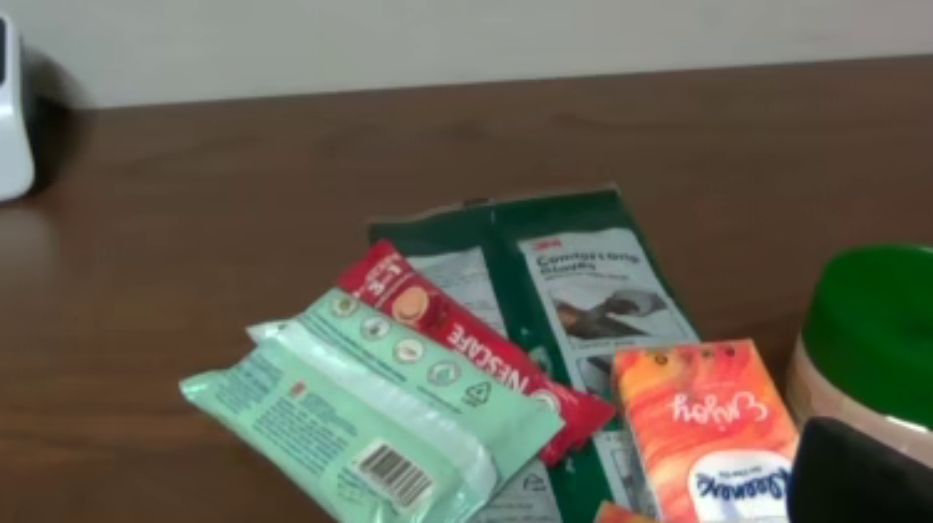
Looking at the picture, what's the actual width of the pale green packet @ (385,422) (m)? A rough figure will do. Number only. 0.08
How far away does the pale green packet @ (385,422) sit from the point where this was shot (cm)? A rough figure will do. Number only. 29
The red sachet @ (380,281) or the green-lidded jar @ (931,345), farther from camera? red sachet
